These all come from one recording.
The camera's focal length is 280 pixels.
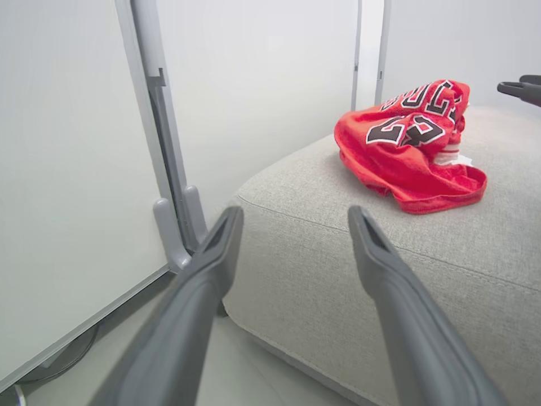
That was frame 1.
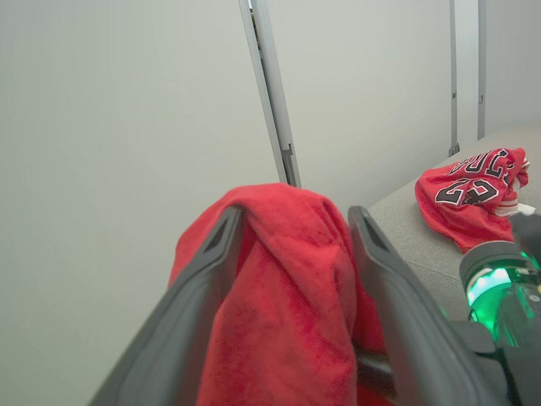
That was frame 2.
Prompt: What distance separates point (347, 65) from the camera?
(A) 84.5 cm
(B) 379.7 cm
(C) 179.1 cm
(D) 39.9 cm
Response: A

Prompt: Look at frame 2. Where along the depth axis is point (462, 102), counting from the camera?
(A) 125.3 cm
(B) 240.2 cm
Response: A

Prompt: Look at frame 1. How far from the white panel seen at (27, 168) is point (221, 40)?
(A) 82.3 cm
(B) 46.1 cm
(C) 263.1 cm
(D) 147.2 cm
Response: B

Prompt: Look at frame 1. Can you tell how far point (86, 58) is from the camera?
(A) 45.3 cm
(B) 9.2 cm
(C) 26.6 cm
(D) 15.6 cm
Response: A

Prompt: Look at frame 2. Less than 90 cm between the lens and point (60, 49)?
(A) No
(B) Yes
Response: B

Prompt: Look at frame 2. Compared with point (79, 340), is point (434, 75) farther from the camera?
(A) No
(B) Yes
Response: B

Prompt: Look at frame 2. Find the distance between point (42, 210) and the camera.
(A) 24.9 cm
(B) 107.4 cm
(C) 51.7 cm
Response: C

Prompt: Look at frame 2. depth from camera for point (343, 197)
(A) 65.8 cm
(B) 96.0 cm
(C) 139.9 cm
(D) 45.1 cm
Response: B

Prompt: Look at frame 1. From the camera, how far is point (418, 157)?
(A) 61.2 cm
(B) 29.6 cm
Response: B

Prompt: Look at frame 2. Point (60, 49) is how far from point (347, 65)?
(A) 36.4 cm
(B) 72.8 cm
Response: B

